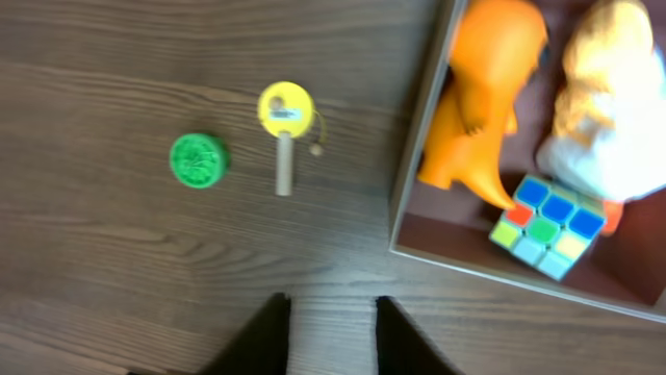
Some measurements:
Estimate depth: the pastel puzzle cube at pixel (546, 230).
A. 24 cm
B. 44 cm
A.
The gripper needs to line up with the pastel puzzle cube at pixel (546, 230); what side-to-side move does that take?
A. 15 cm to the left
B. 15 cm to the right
B.
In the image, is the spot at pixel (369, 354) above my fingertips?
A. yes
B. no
B.
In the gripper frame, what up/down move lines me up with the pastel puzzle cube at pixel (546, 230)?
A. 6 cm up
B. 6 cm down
B.
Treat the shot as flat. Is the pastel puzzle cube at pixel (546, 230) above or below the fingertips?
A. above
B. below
A.
